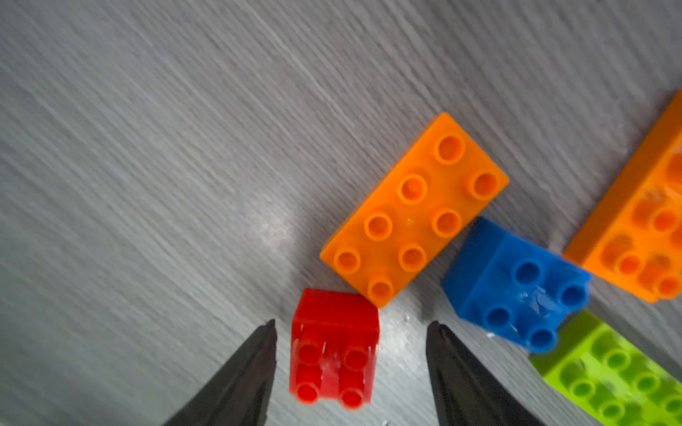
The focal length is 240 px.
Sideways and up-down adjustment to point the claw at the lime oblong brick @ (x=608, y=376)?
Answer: 10.1cm to the right and 0.9cm down in the tool frame.
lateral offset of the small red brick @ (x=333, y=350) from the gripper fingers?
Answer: Looks like 0.5cm to the left.
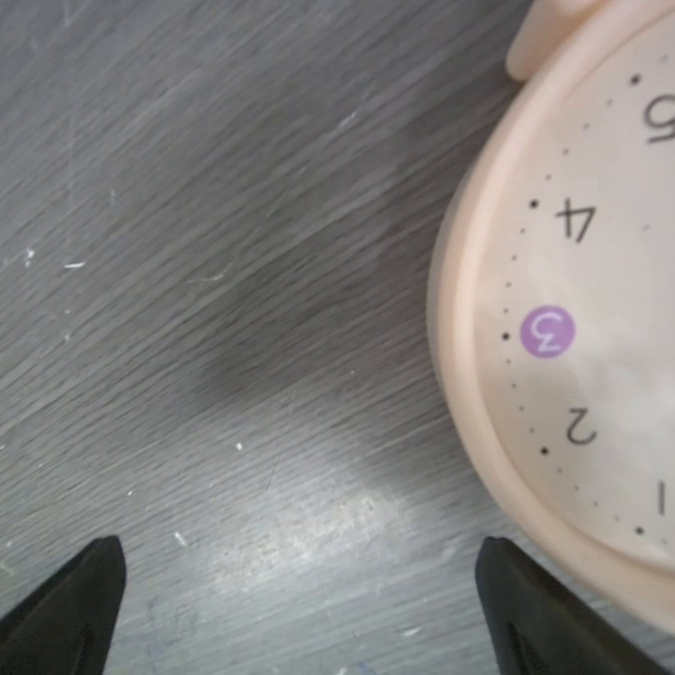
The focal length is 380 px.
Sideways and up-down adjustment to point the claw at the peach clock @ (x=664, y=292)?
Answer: 6.9cm to the right and 6.2cm up in the tool frame.
